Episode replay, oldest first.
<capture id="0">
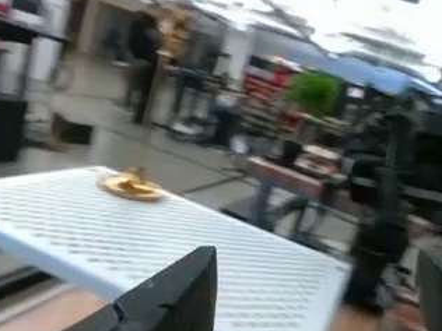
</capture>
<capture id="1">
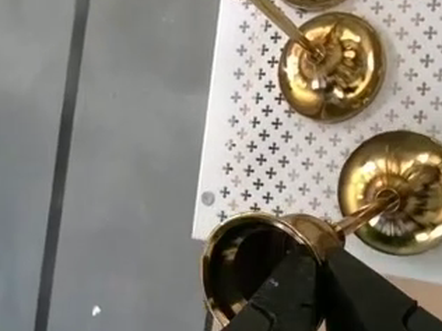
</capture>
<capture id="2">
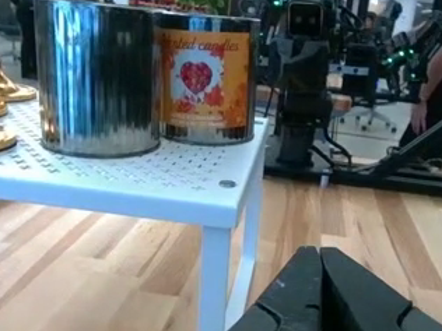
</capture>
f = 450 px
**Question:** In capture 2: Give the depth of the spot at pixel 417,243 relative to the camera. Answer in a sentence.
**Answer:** From the look of it, the spot at pixel 417,243 is 0.6 metres from the camera.

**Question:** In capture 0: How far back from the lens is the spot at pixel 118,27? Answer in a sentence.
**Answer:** The estimated depth of the spot at pixel 118,27 from the camera is 4.8 metres.

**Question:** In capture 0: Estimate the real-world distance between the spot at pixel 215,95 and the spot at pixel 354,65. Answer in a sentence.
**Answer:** A straight line from the spot at pixel 215,95 to the spot at pixel 354,65 would be 1.4 metres long.

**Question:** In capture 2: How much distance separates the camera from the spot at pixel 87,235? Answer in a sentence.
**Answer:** Relative to the camera, the spot at pixel 87,235 sits at a depth of 0.5 metres.

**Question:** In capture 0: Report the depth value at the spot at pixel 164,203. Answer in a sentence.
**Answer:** The spot at pixel 164,203 lies at roughly 0.5 metres from the camera.

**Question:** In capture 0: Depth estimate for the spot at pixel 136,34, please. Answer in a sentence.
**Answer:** The spot at pixel 136,34 has a depth from the camera of 4.8 metres.

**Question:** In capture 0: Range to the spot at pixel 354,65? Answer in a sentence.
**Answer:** The spot at pixel 354,65 is at a depth of 4.1 metres.

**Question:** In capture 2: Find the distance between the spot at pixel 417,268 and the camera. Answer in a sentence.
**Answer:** Looking through the camera, the spot at pixel 417,268 is about 0.5 metres away.

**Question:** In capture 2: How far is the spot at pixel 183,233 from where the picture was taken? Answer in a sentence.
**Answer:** Relative to the camera, the spot at pixel 183,233 sits at a depth of 0.6 metres.

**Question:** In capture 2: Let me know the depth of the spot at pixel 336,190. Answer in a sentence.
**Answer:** From where the picture was taken, the spot at pixel 336,190 is about 0.8 metres away.

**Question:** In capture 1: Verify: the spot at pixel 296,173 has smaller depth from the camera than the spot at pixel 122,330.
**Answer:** Yes.

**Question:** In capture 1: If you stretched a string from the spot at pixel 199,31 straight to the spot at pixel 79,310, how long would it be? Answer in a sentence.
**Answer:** The spot at pixel 199,31 and the spot at pixel 79,310 are 1.1 metres apart.

